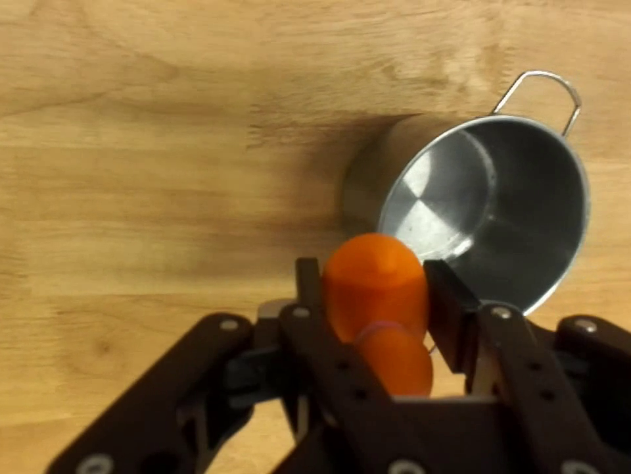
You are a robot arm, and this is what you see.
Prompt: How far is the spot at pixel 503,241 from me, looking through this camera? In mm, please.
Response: 249mm

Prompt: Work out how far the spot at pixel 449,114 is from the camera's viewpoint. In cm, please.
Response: 26.4cm

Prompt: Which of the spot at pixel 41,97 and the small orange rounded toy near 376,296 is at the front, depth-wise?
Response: the small orange rounded toy near 376,296

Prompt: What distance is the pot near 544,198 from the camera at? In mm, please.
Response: 225mm

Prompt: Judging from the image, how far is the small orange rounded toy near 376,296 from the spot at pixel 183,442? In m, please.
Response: 0.081m

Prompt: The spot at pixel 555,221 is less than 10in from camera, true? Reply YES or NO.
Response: YES

